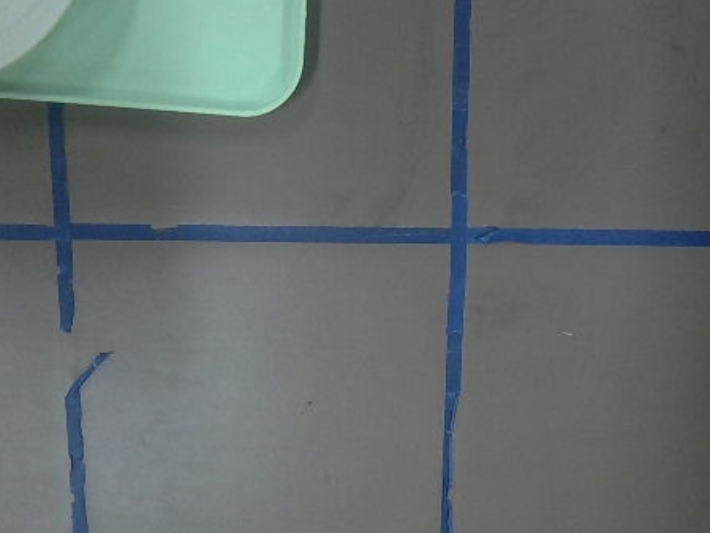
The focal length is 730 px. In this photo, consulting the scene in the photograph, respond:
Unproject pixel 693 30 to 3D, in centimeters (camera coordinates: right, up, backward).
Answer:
(20.1, 14.0, -43.0)

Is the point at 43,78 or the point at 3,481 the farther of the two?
the point at 3,481

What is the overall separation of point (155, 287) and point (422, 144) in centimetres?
18.7

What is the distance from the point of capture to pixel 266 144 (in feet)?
1.481

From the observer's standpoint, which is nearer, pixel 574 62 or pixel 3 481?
pixel 574 62

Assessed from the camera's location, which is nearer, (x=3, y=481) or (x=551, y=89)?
(x=551, y=89)

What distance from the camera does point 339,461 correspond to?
47.5 cm

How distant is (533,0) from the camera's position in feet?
1.419

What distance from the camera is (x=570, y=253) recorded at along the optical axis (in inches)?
17.72

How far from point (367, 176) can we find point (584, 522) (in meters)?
0.268

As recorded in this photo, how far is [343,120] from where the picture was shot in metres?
0.447

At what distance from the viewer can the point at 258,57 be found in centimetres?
44.1

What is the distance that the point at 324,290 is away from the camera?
18.15 inches

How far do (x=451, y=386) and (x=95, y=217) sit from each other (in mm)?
244

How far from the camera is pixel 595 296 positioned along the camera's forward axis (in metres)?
0.453

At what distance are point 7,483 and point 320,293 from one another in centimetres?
24.1

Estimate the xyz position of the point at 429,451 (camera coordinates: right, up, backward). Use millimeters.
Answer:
(48, -120, -471)

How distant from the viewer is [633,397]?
0.459m

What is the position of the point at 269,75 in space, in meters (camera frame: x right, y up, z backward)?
(-0.050, 0.112, -0.441)

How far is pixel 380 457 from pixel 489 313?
0.118 meters

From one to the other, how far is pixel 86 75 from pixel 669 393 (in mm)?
408
